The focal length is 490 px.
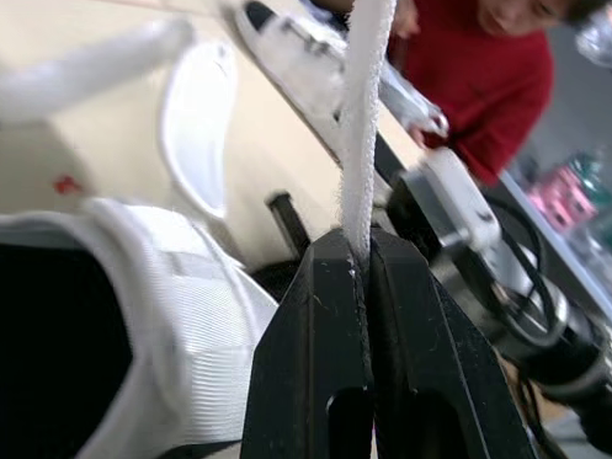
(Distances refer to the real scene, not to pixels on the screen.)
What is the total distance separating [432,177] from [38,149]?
0.187 meters

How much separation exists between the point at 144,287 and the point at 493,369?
0.086m

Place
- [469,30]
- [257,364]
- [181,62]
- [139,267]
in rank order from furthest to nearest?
1. [469,30]
2. [181,62]
3. [139,267]
4. [257,364]

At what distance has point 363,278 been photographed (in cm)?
8.1

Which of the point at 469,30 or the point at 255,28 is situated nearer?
the point at 255,28

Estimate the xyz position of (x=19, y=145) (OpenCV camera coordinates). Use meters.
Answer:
(-0.134, -0.039, 0.225)

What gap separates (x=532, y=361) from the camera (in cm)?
31.2

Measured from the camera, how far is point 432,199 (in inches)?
8.32

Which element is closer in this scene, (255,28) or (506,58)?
(255,28)

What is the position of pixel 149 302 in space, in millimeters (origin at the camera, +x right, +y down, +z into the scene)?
(-38, 18, 119)

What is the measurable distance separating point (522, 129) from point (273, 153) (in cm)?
78.7

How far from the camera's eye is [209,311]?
13.0 cm

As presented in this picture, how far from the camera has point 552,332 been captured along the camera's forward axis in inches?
11.10

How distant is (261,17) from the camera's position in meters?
0.481

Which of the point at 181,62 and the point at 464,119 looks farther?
the point at 464,119

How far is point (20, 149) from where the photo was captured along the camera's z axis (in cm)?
22.5

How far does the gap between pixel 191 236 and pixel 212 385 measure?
1.84 inches

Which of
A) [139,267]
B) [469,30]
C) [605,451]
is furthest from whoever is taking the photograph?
[469,30]

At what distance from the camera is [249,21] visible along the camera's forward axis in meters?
0.469

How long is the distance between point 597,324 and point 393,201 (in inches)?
7.90

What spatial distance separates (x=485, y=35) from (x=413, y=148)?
0.365 meters

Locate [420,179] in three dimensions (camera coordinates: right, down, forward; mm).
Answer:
(52, -23, 217)

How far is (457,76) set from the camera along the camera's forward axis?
96.7cm
